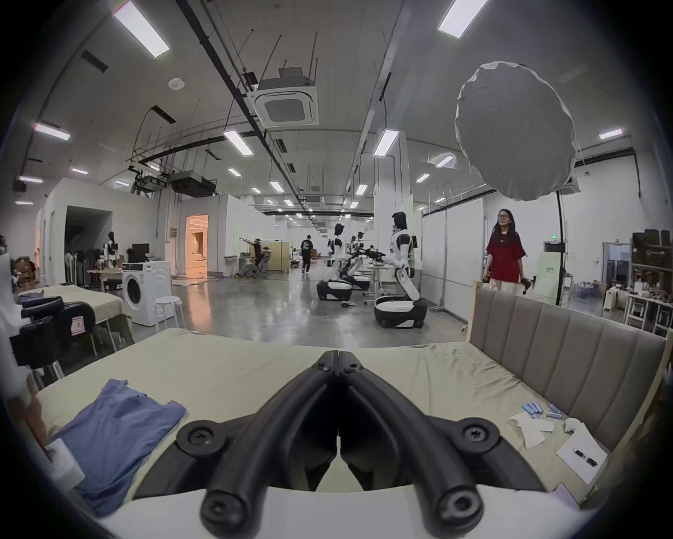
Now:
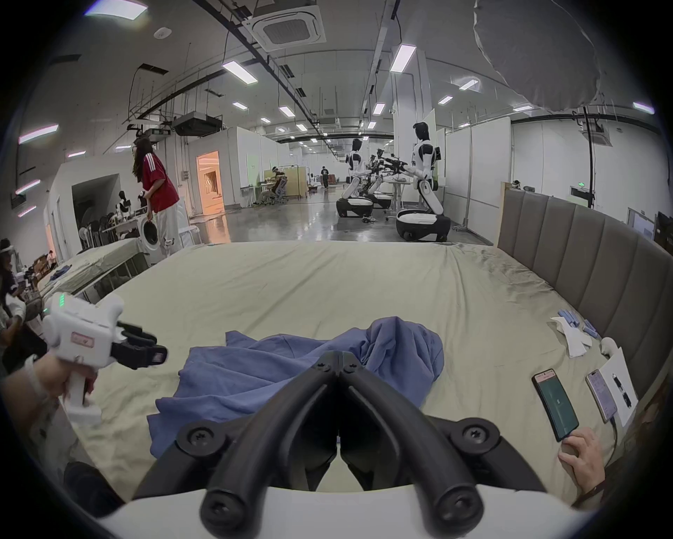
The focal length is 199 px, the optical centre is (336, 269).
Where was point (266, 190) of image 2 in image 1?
[249, 263]
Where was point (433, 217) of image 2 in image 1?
[410, 304]
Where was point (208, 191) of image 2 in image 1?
[193, 251]
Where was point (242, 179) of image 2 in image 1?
[227, 247]
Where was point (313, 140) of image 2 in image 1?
[298, 215]
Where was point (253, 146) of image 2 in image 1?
[241, 217]
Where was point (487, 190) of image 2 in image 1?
[462, 271]
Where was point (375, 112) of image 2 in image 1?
[358, 192]
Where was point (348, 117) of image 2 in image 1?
[332, 194]
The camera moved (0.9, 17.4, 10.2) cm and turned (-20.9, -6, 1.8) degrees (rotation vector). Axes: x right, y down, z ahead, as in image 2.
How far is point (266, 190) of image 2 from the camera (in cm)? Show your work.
In image 1: (249, 263)
Lens distortion: too large to triangulate
Depth ≈ 665.9 cm
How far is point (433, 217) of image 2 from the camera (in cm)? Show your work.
In image 1: (410, 304)
Lens distortion: too large to triangulate
Depth ≈ 230.1 cm
